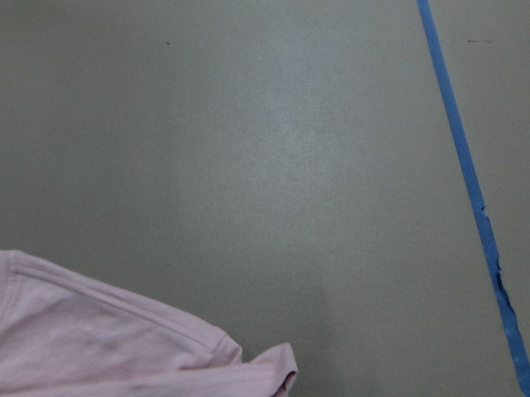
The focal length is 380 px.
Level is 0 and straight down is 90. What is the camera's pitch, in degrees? 69
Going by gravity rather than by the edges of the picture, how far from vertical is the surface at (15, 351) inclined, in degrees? 89
